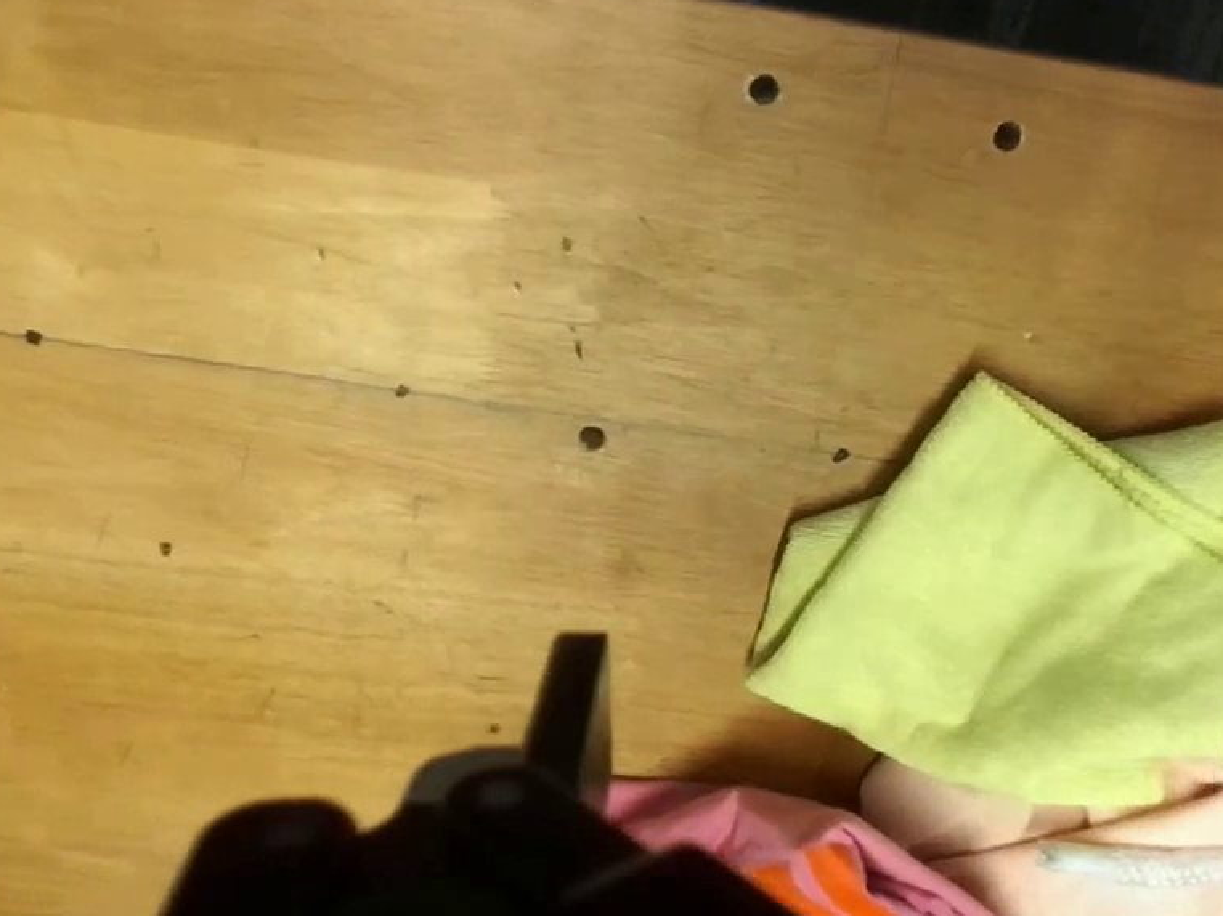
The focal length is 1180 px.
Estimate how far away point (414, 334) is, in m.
0.412
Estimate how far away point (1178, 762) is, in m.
0.426
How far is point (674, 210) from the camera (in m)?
0.394
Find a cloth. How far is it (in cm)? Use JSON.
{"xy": [1018, 607], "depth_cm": 42.7}
